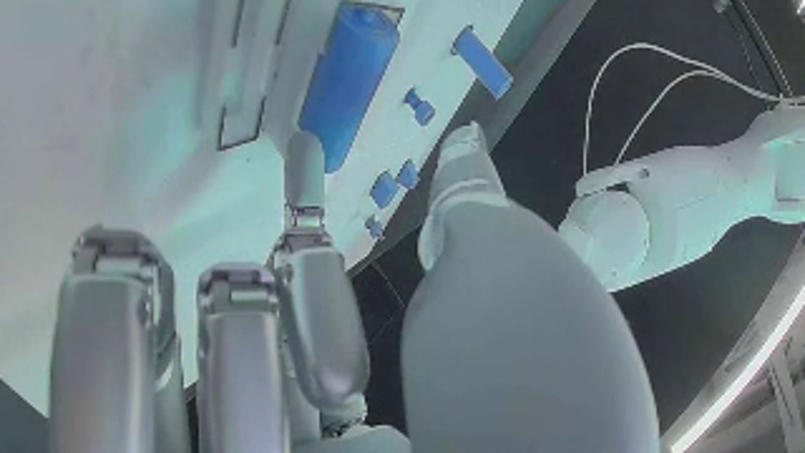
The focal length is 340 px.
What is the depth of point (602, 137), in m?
0.59
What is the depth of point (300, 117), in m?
0.14
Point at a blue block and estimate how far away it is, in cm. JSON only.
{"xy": [345, 84], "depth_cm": 12.3}
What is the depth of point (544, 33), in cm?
40.1
